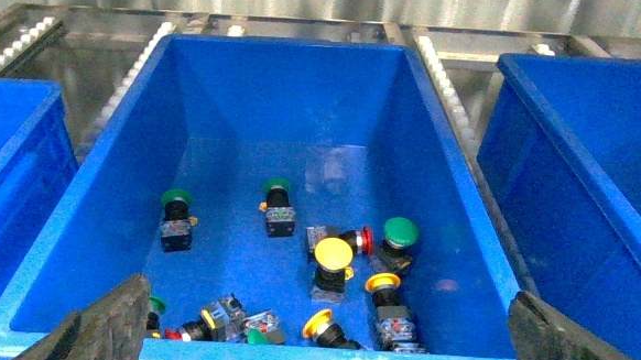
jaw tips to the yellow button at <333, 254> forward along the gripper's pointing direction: 294 mm
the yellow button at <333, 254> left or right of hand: right
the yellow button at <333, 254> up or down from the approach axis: down
